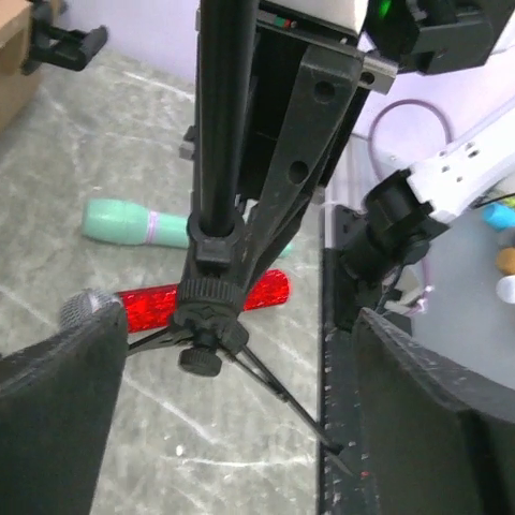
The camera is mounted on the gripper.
> Would nudging the teal microphone a little to the left in the camera's view make the gap between the teal microphone and the gripper smaller or larger?
larger
> From the camera's view, if the gripper moved a little leftward, would the space between it and the teal microphone get larger or smaller?
smaller
